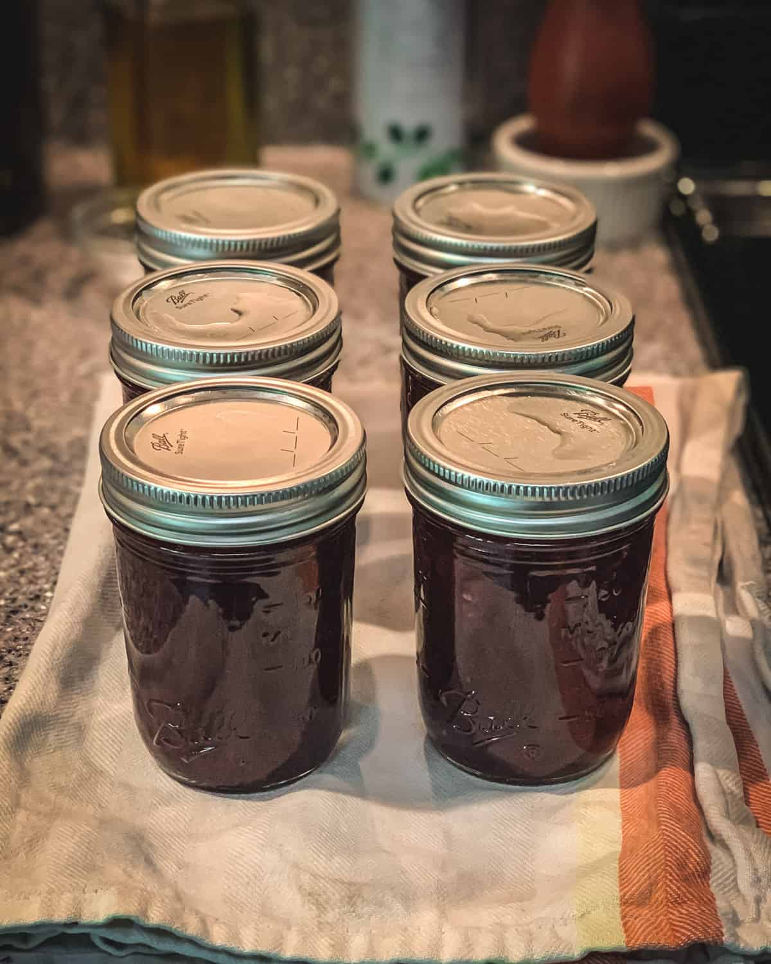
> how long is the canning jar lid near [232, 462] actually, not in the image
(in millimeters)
It comes to about 73 mm.
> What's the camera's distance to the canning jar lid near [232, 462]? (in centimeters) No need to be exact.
I'd estimate 57 cm.
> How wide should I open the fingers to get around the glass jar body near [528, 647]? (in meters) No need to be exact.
I'd put it at 0.07 m.
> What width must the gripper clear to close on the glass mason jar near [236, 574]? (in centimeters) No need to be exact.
Approximately 7 cm.
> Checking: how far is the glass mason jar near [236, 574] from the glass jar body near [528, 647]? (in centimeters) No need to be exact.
Roughly 9 cm.
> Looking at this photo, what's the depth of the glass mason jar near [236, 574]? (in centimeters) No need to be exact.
It's roughly 57 cm from the lens.
